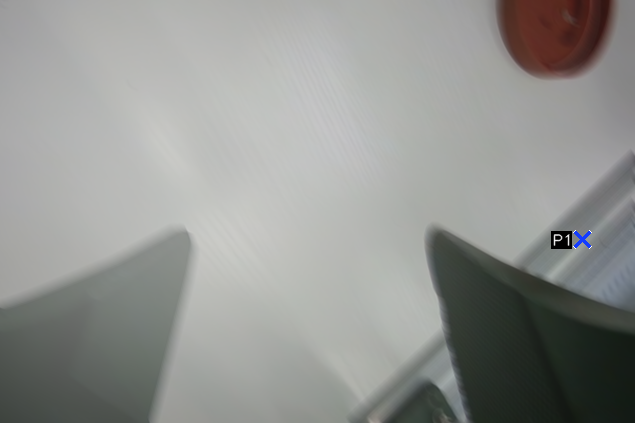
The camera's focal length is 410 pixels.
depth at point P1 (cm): 41.6
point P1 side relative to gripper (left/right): right
